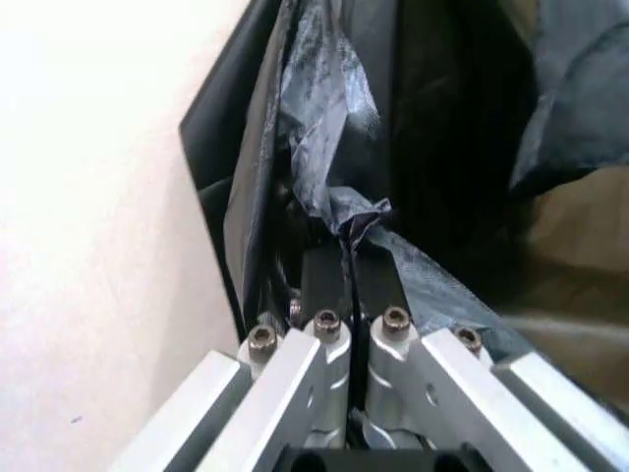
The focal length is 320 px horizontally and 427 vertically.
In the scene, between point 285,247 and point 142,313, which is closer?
point 285,247

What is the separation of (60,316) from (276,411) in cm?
23.4

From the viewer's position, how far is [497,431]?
60 mm

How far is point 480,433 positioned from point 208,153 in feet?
0.614

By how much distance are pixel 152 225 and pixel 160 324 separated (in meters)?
0.063

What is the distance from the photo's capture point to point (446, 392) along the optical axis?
0.235 ft

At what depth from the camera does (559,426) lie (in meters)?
0.065

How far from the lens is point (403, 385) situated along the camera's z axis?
8.7cm

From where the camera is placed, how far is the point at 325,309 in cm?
9.9

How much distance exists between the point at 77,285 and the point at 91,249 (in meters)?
0.024

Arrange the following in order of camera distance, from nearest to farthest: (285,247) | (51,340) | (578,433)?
(578,433)
(285,247)
(51,340)

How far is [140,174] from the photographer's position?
21.1 cm

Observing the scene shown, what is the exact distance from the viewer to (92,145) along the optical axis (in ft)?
0.647

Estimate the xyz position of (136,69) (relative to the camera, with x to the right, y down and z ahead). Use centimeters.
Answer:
(-10.8, -7.7, 19.2)

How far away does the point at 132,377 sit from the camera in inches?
10.03

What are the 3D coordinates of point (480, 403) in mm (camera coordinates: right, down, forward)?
(34, 26, 64)

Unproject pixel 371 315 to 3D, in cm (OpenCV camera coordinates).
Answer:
(1.8, 1.8, 9.6)

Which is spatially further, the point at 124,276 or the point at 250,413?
the point at 124,276

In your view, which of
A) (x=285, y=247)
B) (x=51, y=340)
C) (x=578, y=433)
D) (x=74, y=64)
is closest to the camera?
(x=578, y=433)

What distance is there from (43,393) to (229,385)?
9.91 inches

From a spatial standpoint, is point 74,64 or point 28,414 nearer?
point 74,64

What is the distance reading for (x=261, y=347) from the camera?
0.089 m

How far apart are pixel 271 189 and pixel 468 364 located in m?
0.086
